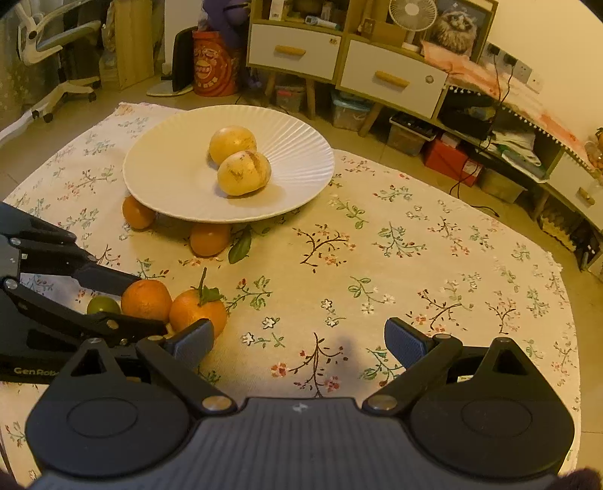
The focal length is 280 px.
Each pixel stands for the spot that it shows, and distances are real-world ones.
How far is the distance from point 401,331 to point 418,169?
1014 millimetres

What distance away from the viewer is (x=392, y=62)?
29.55 inches

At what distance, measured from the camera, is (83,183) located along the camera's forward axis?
25.1cm

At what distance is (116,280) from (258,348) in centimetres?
11.0

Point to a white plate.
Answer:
(181, 204)

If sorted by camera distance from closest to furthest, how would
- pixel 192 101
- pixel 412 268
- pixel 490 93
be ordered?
1. pixel 412 268
2. pixel 490 93
3. pixel 192 101

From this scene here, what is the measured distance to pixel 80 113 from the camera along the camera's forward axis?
1037mm

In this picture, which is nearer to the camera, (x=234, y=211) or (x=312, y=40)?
(x=234, y=211)

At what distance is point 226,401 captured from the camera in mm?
54

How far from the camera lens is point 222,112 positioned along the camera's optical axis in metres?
0.305

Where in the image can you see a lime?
[103,305]

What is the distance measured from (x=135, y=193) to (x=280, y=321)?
0.152m

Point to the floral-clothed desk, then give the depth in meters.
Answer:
[415, 264], 0.241 meters

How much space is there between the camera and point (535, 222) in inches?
36.39

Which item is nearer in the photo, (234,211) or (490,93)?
(234,211)

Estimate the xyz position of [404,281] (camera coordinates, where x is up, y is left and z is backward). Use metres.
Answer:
(-0.022, -0.090, -0.228)

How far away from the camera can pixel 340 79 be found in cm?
87.7

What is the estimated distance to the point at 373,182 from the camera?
0.310 m

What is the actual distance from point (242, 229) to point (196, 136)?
0.145m

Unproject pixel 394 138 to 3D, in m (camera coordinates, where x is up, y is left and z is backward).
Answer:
(0.466, -0.378, -0.993)
